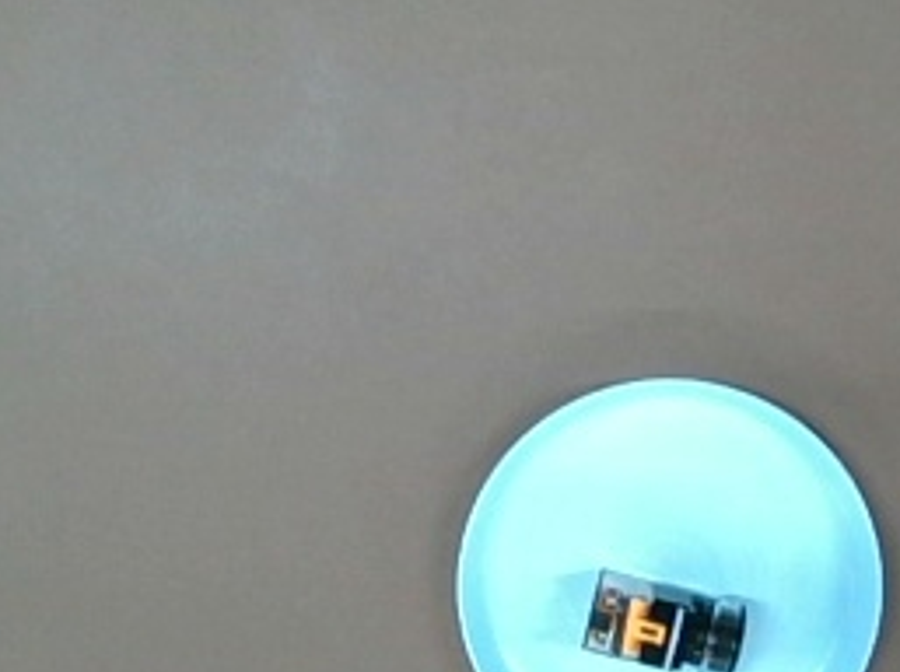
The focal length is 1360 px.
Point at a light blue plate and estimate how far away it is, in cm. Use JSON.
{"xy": [670, 481], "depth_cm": 60.4}
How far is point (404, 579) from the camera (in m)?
0.614
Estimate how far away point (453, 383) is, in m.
0.606
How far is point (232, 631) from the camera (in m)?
0.618
